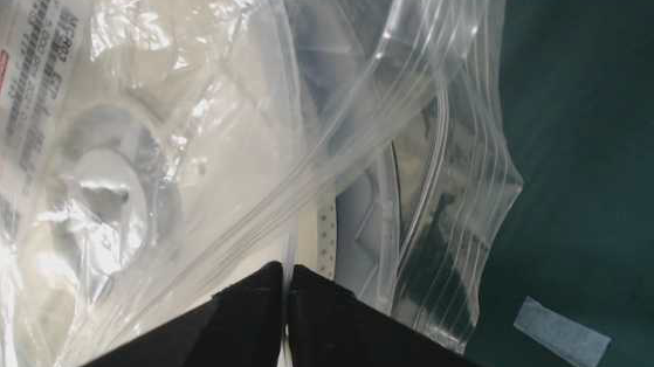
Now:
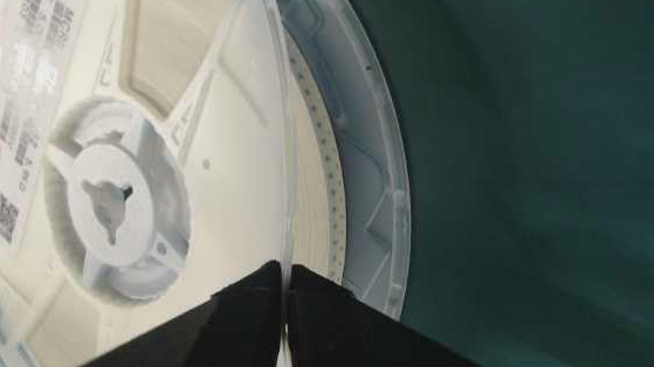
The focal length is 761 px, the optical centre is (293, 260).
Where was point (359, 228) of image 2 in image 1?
moved
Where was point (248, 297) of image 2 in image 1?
on the gripper
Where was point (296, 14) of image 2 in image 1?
out of view
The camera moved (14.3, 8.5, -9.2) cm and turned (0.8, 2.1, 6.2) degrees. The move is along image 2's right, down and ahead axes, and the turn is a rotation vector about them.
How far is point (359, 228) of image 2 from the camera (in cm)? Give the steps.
In image 1: it moved, so can't triangulate
Depth by eye ≈ 18.2 cm
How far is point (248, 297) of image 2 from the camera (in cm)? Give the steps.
In image 1: it moves with the camera, so can't triangulate
Depth by eye ≈ 12.8 cm
